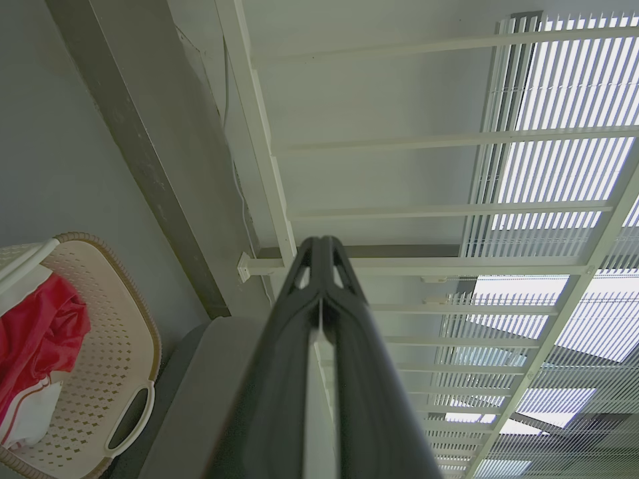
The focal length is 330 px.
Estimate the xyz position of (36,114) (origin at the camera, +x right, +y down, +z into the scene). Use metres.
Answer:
(-0.423, -0.187, 0.450)

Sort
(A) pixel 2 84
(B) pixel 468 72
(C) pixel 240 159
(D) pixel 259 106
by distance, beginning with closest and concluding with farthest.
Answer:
(A) pixel 2 84
(D) pixel 259 106
(B) pixel 468 72
(C) pixel 240 159

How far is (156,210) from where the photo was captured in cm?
70.9

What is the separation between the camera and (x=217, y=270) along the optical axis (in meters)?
0.86

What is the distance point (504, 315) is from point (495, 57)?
0.81 m

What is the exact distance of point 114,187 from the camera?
0.60 metres

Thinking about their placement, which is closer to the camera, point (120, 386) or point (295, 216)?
point (120, 386)

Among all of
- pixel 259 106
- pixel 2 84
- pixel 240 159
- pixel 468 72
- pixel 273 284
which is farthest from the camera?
pixel 273 284

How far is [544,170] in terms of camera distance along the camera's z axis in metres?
0.90

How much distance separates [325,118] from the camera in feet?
3.10

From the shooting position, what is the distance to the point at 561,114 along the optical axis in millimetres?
819

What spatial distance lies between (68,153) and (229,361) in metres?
0.48

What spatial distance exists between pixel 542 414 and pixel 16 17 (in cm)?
234.2

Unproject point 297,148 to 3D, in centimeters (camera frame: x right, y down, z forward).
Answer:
(-5.2, -21.1, 74.5)

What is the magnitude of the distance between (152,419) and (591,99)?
1211mm

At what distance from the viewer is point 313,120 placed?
0.95 m

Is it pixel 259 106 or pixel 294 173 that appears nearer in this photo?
pixel 259 106

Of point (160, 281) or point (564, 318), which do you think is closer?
point (160, 281)

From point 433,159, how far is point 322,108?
37.6cm

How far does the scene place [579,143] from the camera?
0.84m

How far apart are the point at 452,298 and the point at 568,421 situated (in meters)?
1.24

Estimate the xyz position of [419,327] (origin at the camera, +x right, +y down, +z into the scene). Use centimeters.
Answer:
(37.5, 33.0, 124.1)

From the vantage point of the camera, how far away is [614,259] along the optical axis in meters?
1.11
